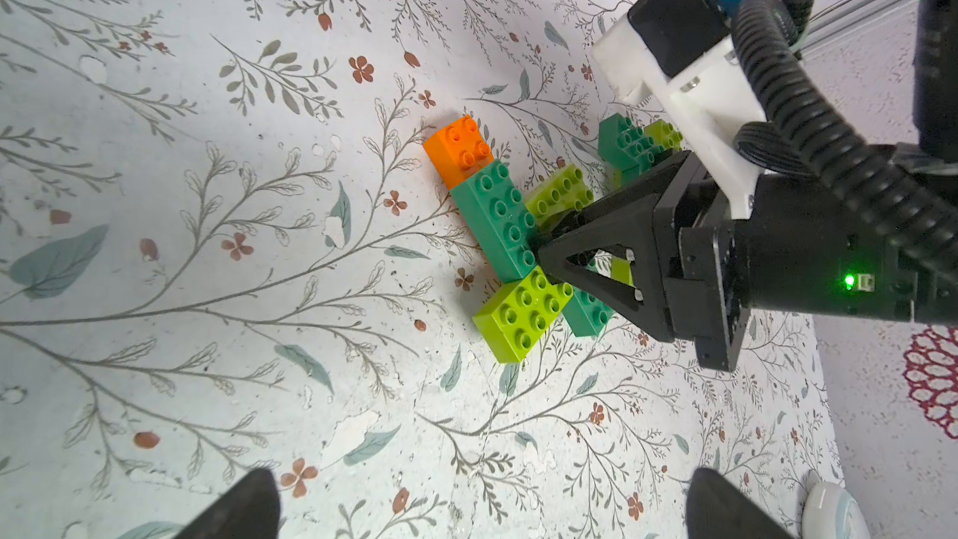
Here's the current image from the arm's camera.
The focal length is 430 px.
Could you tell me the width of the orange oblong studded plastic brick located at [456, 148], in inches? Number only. 1.2
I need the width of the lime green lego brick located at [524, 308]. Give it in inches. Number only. 1.3
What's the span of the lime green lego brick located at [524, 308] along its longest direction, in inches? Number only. 2.0
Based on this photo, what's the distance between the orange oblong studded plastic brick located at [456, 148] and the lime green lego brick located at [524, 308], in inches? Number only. 3.7
